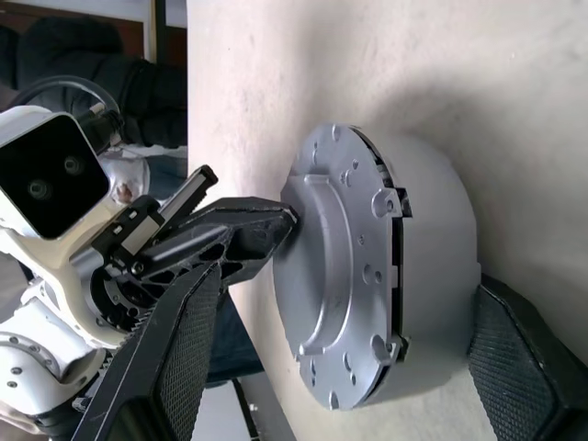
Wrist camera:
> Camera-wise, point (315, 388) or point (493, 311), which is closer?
Point (493, 311).
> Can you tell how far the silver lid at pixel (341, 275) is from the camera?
10.0 cm.
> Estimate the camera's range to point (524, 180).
8.8 cm.
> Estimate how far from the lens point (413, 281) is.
8.1 cm.
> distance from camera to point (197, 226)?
13.8 cm.
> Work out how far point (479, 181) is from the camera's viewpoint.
9.8 cm.
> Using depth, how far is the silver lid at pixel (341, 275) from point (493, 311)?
3.8 cm.
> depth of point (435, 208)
8.3 cm.
